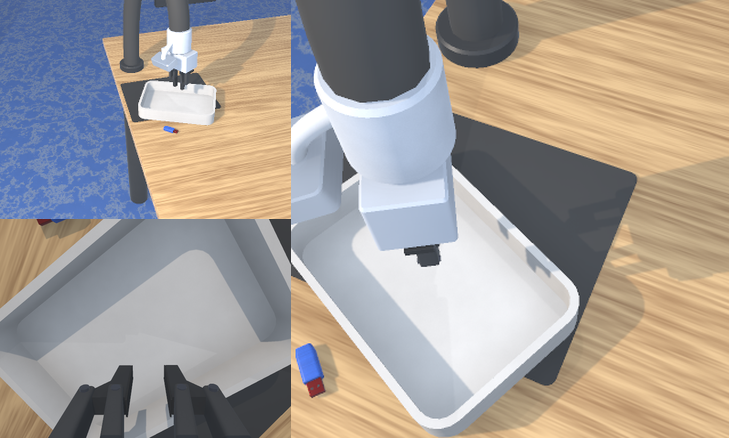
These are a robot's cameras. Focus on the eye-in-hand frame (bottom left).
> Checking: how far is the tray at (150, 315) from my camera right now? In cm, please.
16.2 centimeters
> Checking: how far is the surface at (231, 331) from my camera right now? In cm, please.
16.2 centimeters
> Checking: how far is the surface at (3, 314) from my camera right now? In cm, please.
13.3 centimeters
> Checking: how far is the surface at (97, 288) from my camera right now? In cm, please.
15.8 centimeters
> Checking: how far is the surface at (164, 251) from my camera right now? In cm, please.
14.7 centimeters
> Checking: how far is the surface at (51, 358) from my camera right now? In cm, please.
17.9 centimeters
